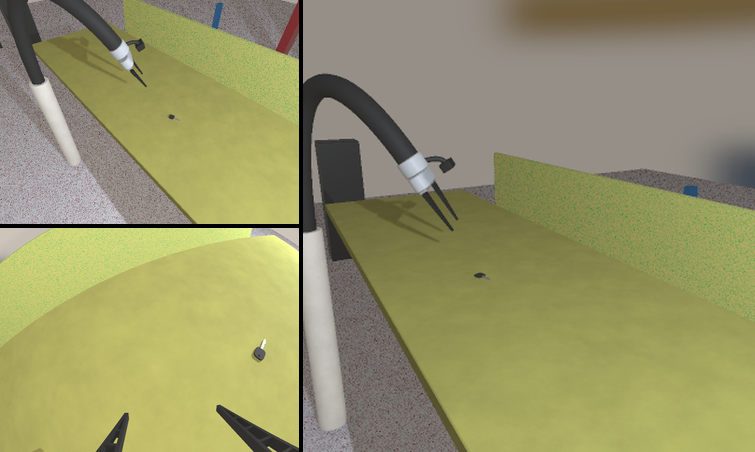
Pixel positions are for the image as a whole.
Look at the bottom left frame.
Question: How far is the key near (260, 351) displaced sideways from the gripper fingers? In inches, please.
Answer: right: 6.9 in

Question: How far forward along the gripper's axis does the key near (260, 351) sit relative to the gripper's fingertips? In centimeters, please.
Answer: 9.4 cm

